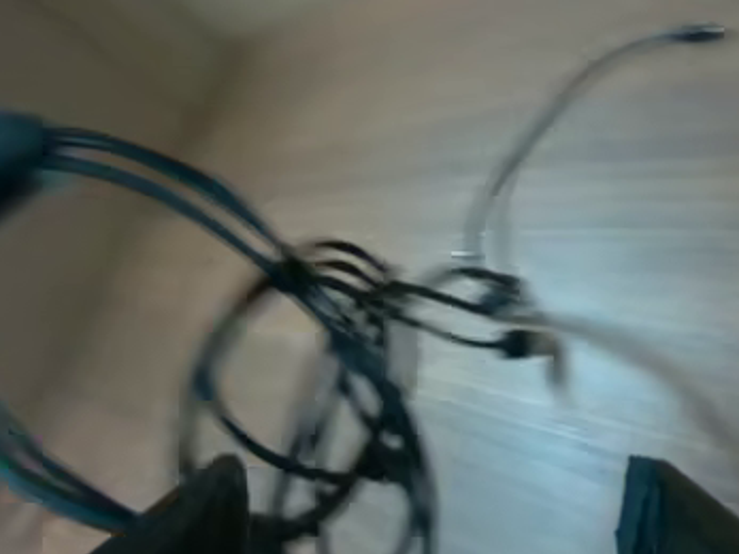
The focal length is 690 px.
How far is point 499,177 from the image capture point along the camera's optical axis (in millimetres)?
437

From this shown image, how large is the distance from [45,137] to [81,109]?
76.0 cm

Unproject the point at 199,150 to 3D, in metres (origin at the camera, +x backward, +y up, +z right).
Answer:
(-0.881, 0.159, -0.210)

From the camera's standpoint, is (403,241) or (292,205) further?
(292,205)

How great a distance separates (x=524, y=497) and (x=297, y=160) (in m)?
0.42

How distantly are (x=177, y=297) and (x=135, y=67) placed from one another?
0.36 metres

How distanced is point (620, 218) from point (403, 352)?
0.519 feet

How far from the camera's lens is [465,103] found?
49.9cm

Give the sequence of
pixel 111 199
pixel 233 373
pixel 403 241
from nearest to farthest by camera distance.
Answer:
pixel 403 241, pixel 233 373, pixel 111 199

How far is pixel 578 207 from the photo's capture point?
0.38 meters

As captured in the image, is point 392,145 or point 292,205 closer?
point 392,145

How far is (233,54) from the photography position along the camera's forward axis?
3.112 feet

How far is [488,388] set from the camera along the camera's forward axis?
371 millimetres

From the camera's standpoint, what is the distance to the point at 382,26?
2.155 feet

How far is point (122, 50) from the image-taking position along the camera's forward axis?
2.953ft

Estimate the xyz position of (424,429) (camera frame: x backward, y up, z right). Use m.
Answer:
(-0.394, -0.085, 0.032)

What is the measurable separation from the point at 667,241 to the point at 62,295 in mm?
767

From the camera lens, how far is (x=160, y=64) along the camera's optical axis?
0.93m

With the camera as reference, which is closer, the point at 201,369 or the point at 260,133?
the point at 201,369

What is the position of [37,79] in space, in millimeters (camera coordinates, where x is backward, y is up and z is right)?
(-854, 236, -393)

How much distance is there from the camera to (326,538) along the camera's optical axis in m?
0.42

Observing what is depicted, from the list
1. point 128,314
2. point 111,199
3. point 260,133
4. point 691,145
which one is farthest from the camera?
point 111,199

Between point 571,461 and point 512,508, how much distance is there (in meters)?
0.04
